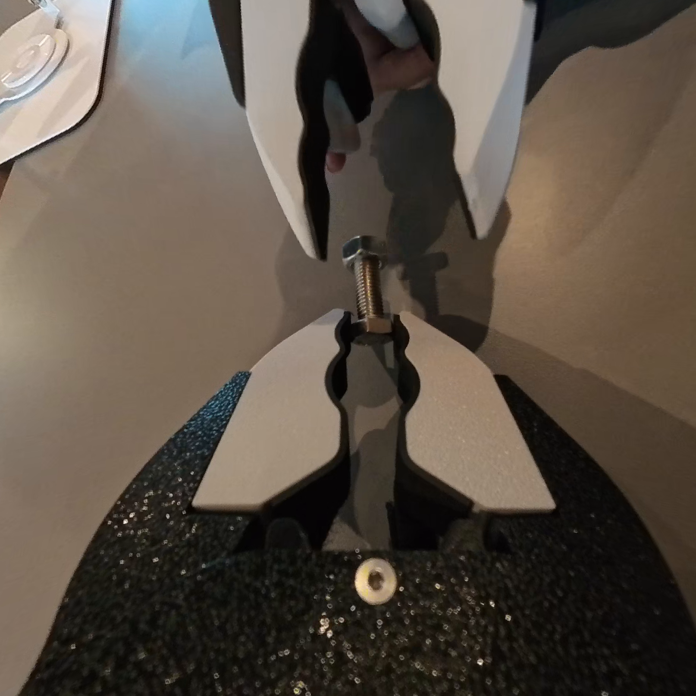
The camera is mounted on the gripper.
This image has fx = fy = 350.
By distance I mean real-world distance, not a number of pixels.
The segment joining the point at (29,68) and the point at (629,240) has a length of 19.4 in.
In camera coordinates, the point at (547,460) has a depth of 2.7 in.
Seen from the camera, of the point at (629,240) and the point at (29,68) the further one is the point at (29,68).
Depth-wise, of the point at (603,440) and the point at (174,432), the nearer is the point at (603,440).
